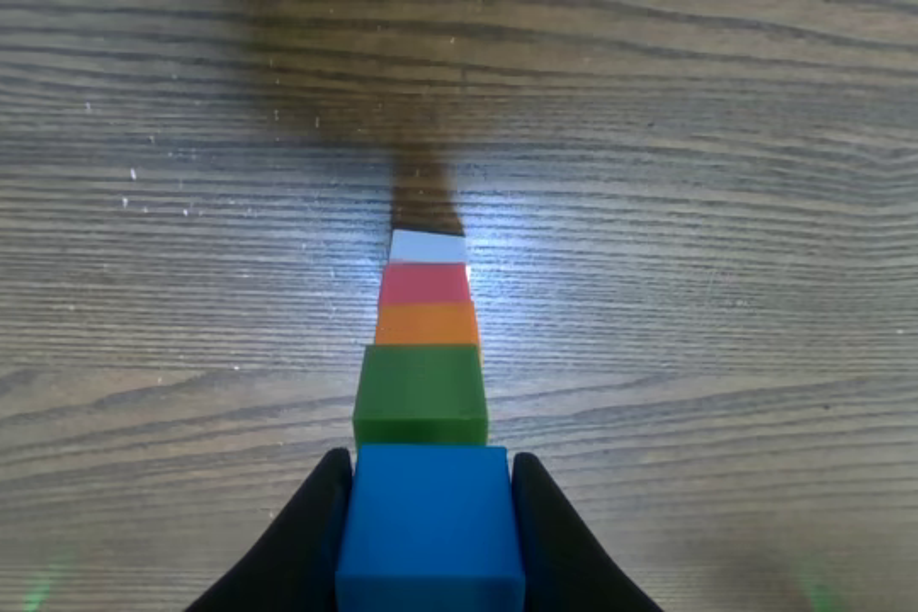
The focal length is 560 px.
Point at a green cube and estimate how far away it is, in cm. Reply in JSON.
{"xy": [420, 405], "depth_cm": 10.9}
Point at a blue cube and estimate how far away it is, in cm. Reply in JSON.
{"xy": [432, 549], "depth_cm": 7.3}
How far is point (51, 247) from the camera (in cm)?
19.7
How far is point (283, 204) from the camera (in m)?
0.190
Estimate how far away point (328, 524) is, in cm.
7.1
